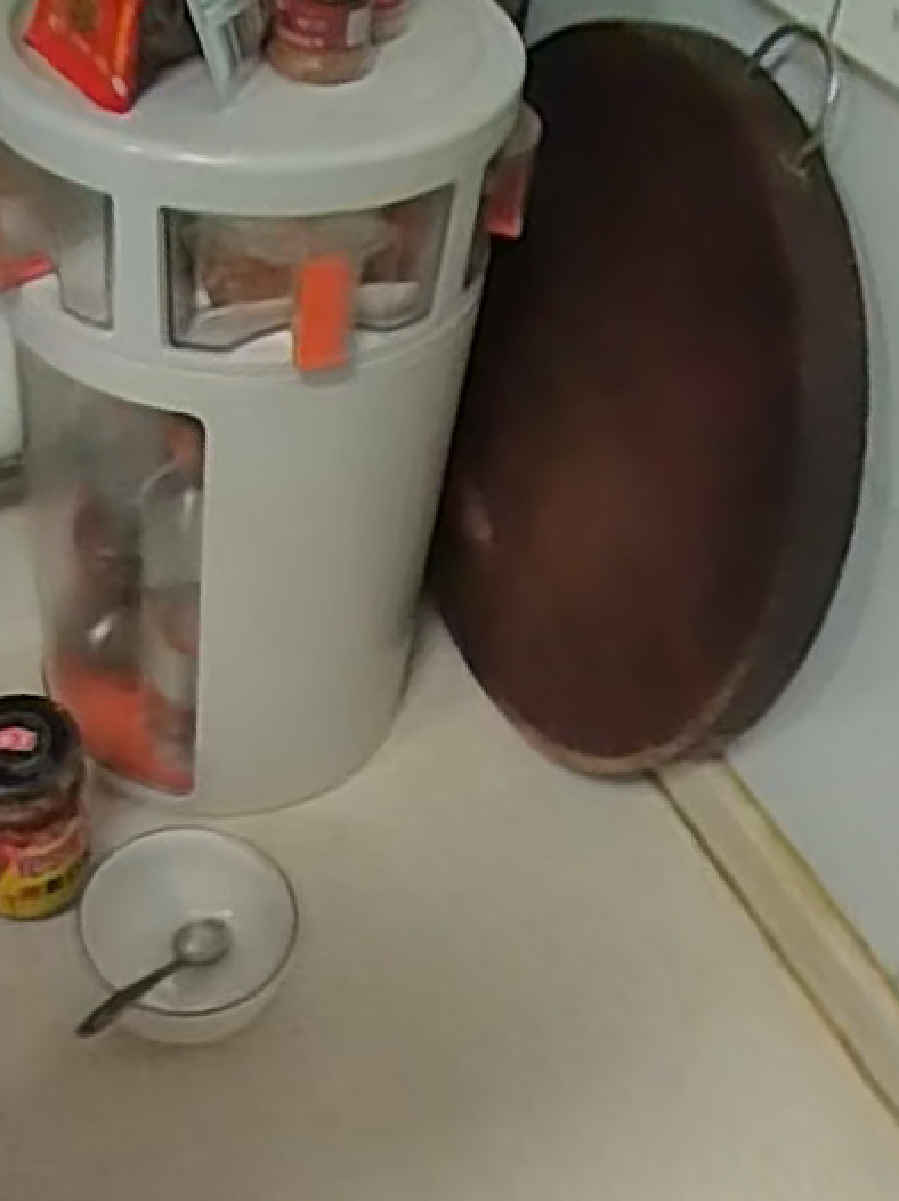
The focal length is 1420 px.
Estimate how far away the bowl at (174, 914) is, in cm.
72.0
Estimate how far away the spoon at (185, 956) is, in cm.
68.4
